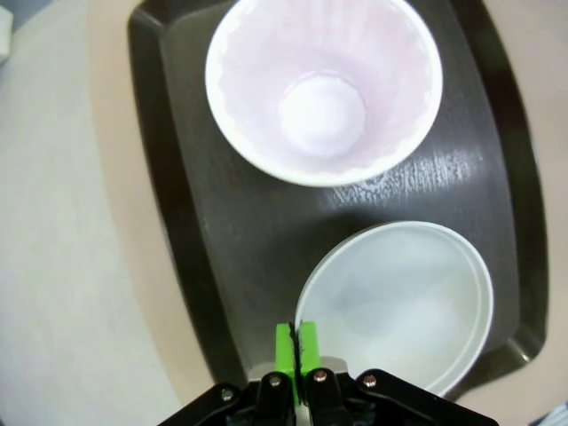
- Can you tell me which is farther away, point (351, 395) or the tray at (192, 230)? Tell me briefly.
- As for point (351, 395) and the tray at (192, 230), the farther away is the tray at (192, 230).
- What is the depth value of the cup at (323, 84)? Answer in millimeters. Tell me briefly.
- The camera sees the cup at (323, 84) at a depth of 219 mm.
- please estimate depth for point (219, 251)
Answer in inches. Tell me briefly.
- The z-distance from the camera to point (219, 251) is 10 in.
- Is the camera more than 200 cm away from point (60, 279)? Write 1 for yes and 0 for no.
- 0
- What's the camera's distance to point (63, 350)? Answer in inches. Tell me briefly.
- Measured from the camera, point (63, 350) is 51 in away.
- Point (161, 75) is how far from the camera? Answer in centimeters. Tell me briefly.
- In camera coordinates, point (161, 75) has a depth of 23 cm.
